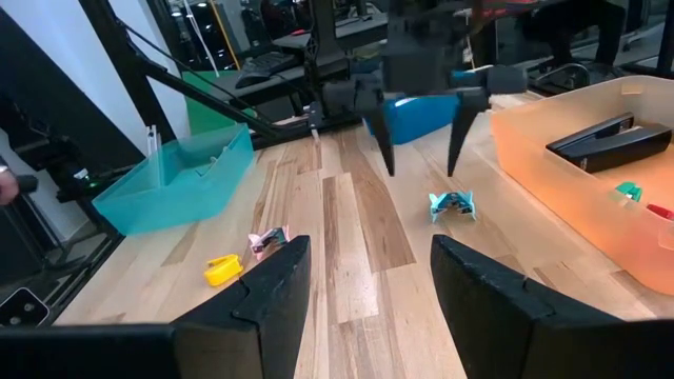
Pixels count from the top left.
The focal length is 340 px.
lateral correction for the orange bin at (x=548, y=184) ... Right
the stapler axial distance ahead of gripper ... 10.4 inches
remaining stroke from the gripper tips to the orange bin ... 8.4 inches
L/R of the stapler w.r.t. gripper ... Right
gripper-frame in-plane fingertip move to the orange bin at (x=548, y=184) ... Right by 7.3 inches / down by 2.1 inches
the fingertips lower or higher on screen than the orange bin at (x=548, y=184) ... Lower
